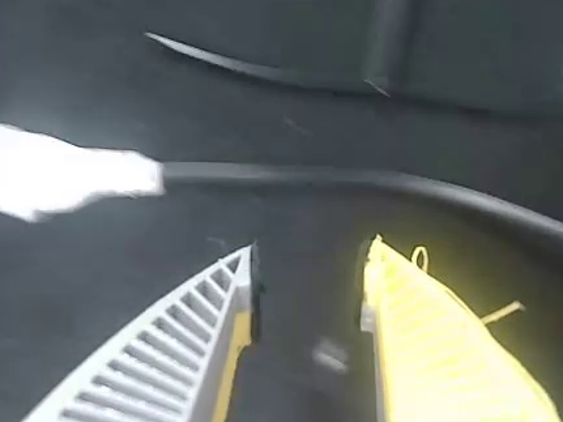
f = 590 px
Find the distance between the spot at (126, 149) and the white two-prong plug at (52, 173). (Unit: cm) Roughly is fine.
Best guess: 2 centimeters.

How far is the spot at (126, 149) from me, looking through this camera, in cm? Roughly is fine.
Somewhere near 18 centimeters.

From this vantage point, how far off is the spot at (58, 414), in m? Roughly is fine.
Maybe 0.08 meters.

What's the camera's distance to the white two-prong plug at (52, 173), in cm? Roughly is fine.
18 centimeters, roughly.

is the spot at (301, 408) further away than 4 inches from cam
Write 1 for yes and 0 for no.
1

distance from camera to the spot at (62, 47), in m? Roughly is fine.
0.18 meters, roughly.

